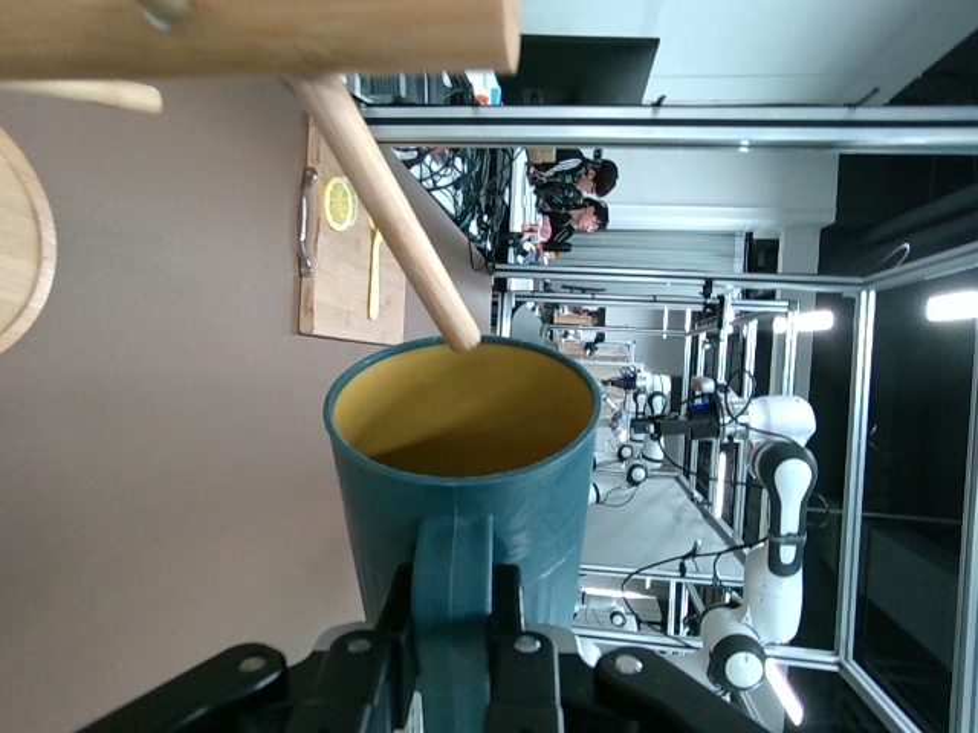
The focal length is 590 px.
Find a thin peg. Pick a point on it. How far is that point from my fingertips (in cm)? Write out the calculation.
Where the fingertips would meet: pixel (456, 596), depth ≈ 16.4 cm
Thin peg: pixel (390, 214), depth ≈ 13.9 cm
Ahead = object depth - fingertip depth = 13.9 - 16.4 = -2.5 cm
Right of the fingertips ≈ -1.4 cm
Down from the fingertips ≈ -9.9 cm
Distance = √(ahead² + right² + down²) = √((-2.5)² + (-1.4)² + (-9.9)²) = 10.3 cm
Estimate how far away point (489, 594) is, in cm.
12.7
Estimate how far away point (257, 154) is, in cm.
54.4
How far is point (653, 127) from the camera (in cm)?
69.1
